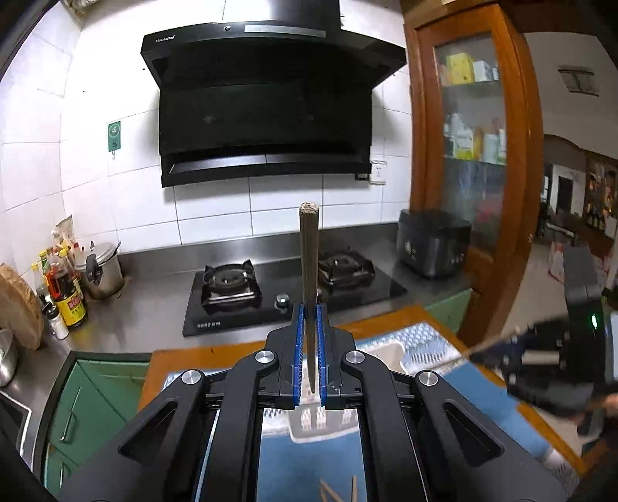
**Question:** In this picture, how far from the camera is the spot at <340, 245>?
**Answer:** ~1.162 meters

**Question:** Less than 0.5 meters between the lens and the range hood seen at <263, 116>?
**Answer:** No

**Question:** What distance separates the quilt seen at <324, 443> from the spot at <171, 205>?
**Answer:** Not in this picture

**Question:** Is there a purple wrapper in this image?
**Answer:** No

